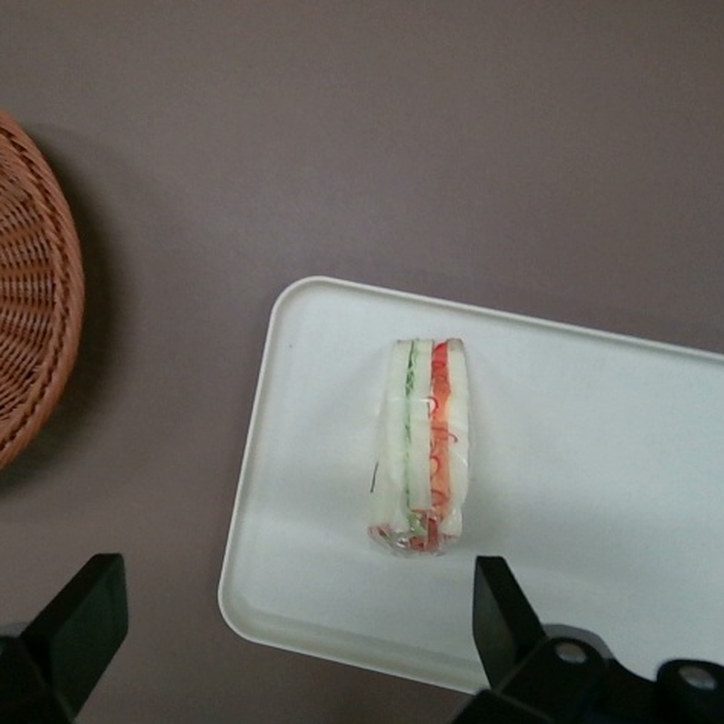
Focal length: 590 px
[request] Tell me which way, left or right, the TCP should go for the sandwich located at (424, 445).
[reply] right
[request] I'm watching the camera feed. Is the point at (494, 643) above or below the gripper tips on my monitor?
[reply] below
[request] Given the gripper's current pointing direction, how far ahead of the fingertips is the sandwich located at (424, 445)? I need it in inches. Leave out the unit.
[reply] 7.2
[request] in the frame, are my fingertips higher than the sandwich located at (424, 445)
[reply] no
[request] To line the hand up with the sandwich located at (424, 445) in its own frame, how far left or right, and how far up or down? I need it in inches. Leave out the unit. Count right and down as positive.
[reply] [2.3, 0.8]
